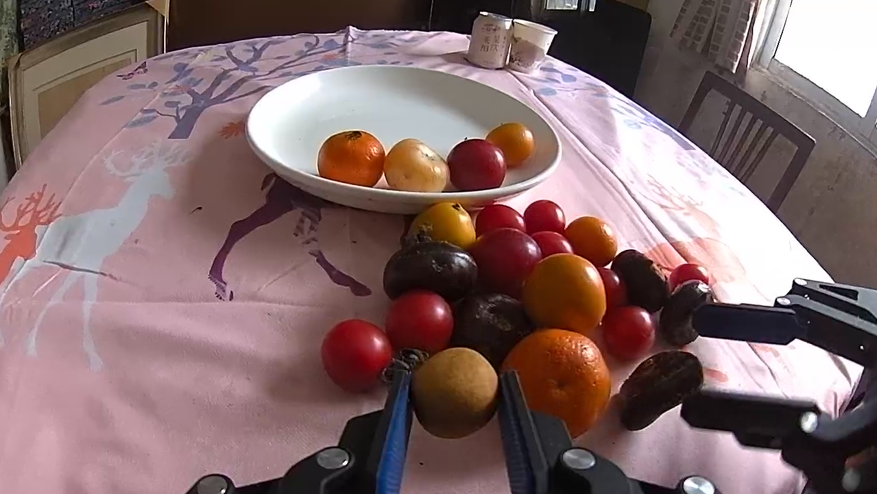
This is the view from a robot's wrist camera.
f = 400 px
Looking at a transparency of this image from its reverse side, is the white bowl at pixel column 303, row 119 to the left or right? Answer: Right
Facing the lens head-on, would the white bowl at pixel column 303, row 119 be off to your right or left? Answer: Right
